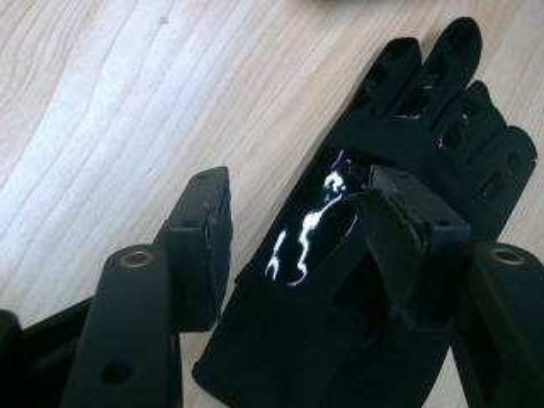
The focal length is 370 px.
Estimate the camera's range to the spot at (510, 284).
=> The photo places the spot at (510, 284) at a depth of 6.3 centimetres.
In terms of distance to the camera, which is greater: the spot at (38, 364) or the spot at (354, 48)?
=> In terms of distance to the camera, between the spot at (38, 364) and the spot at (354, 48) the larger belongs to the spot at (354, 48).
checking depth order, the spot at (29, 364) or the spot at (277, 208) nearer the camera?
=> In the comparison between the spot at (29, 364) and the spot at (277, 208), the closer to the camera is the spot at (29, 364).
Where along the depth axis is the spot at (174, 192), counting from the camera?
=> In camera coordinates, the spot at (174, 192) has a depth of 16.4 centimetres.
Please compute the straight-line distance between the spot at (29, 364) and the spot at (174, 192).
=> In the real scene, the spot at (29, 364) and the spot at (174, 192) are separated by 10.7 centimetres, point to point.
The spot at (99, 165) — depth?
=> The spot at (99, 165) sits 16.2 centimetres from the camera.
